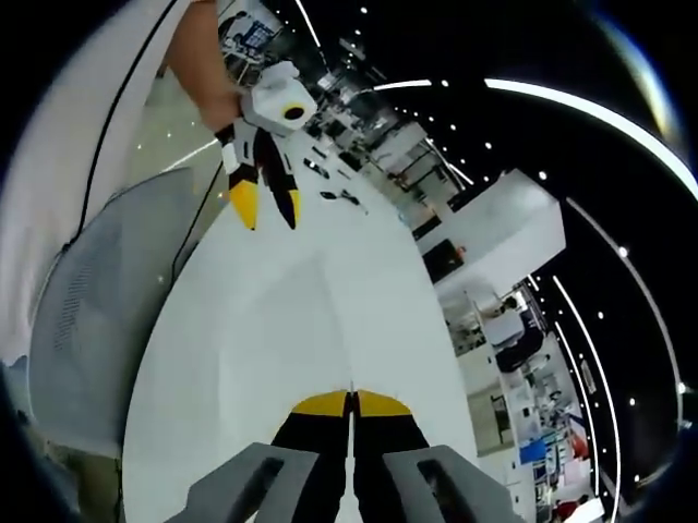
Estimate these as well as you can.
The actual distance between the point at (x=488, y=318) and the point at (x=303, y=364) is close to 254 centimeters.
From where the picture was taken, the point at (x=273, y=304) is about 47 centimeters away.
Relative to the camera, the point at (x=458, y=293) sits at a depth of 280 centimeters.
The camera is separated from the point at (x=488, y=318) by 231 centimeters.
